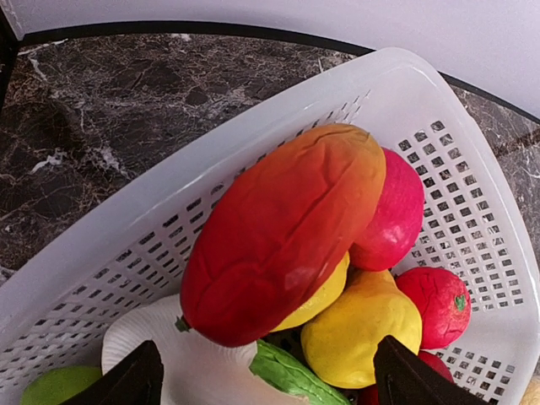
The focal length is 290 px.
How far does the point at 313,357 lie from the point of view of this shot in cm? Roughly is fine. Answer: About 15cm.
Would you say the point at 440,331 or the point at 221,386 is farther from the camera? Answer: The point at 440,331.
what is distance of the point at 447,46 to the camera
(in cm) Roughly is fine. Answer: About 29cm.
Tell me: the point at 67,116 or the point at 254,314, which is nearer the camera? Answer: The point at 254,314.
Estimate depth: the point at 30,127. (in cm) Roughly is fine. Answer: About 16cm.
